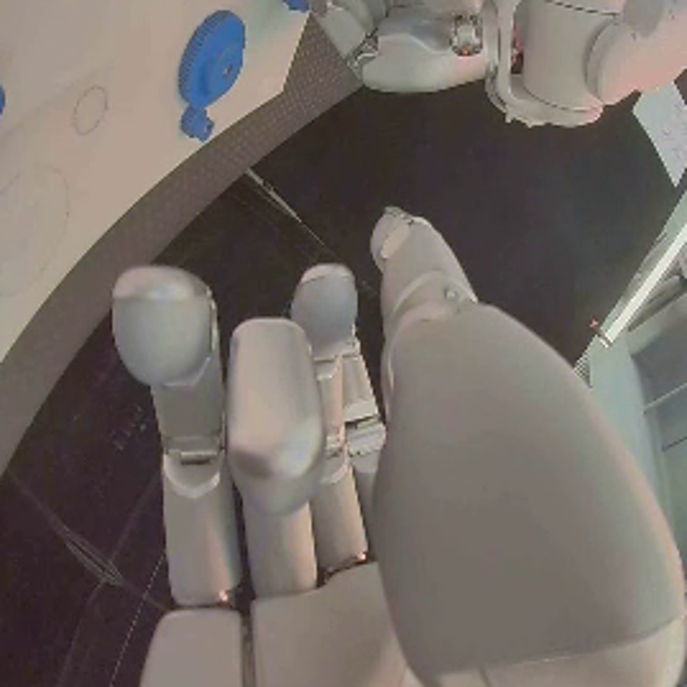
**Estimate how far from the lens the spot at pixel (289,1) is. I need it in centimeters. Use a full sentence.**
The depth of the spot at pixel (289,1) is 24.9 cm.

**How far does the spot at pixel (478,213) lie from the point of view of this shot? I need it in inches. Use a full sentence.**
From the viewpoint of this photo, the spot at pixel (478,213) is 38.7 in away.

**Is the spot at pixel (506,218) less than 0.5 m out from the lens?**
No

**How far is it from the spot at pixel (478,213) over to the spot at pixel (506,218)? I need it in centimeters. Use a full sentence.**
Between the spot at pixel (478,213) and the spot at pixel (506,218), the distance is 9.4 cm.

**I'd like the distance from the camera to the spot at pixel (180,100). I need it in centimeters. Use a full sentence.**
The distance from the camera to the spot at pixel (180,100) is 23.0 cm.

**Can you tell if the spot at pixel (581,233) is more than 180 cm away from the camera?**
No

